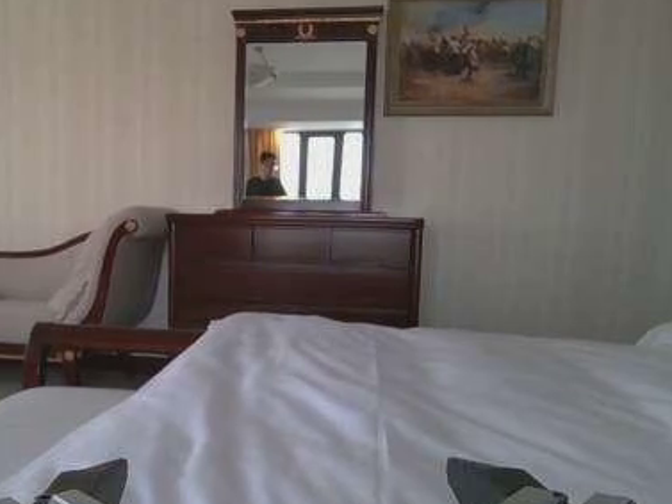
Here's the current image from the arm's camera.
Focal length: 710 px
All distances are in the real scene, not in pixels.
dist the spot at pixel (535, 392) to the spot at pixel (667, 86): 2.9 m
distance from camera to the spot at pixel (286, 72): 3.6 m
the spot at pixel (330, 437) distance from viewpoint: 0.8 m
real distance the spot at pixel (564, 248) to the spot at pixel (9, 105): 2.9 m
